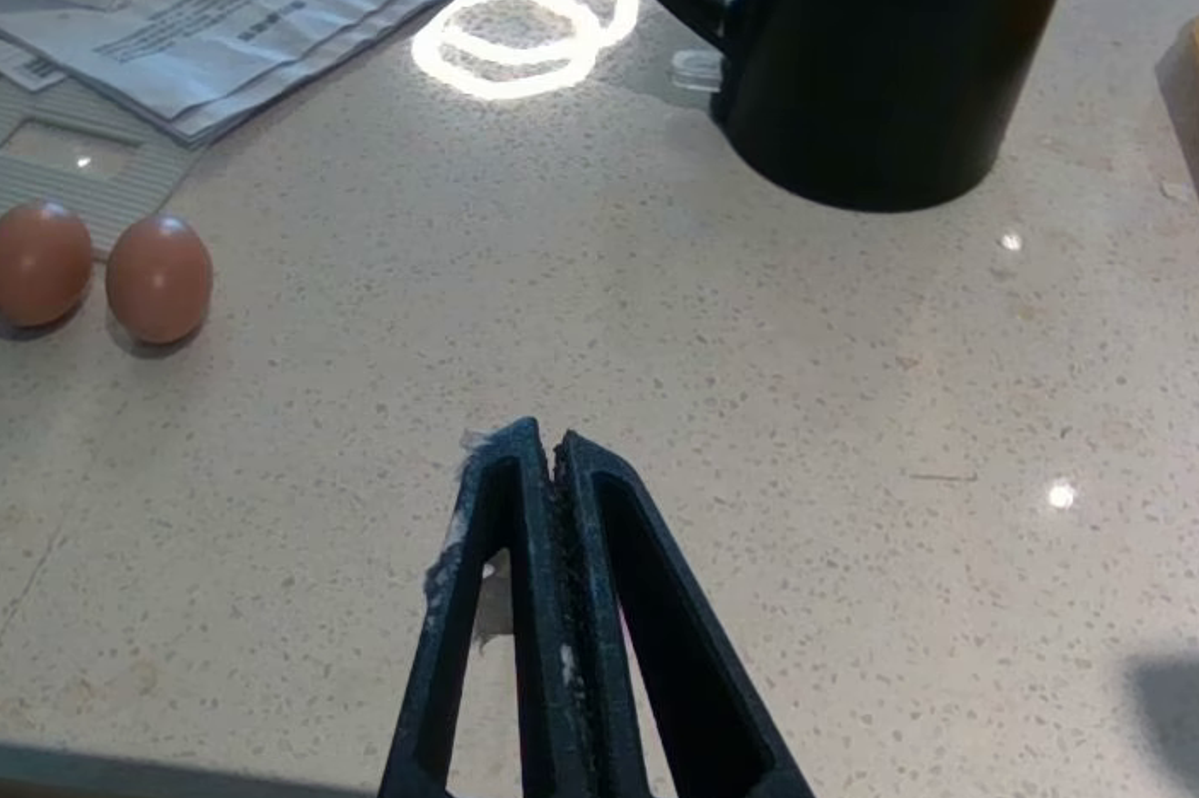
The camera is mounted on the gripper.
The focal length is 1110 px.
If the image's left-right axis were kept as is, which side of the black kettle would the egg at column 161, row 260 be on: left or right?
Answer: left
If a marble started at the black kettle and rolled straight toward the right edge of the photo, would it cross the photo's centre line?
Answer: no
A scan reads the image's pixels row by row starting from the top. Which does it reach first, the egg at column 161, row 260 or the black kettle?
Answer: the black kettle
